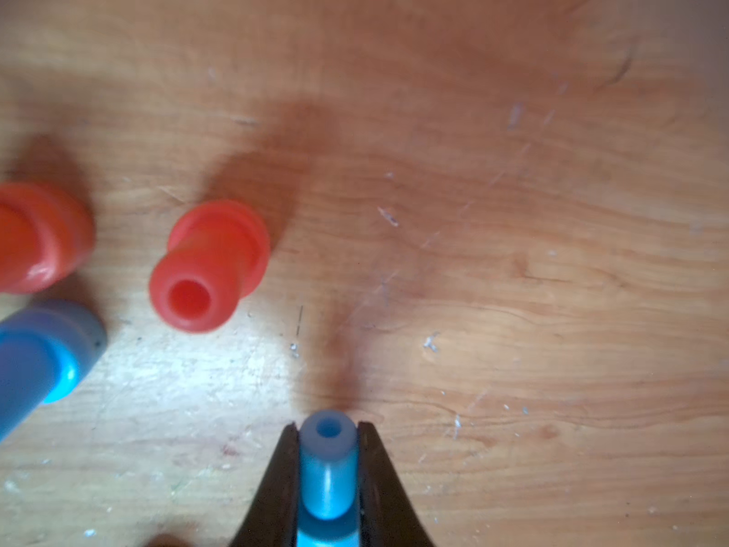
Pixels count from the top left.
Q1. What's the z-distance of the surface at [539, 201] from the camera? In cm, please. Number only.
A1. 10.9

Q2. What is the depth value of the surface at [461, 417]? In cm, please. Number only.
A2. 13.8

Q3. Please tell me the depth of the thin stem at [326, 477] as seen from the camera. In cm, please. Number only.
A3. 8.1

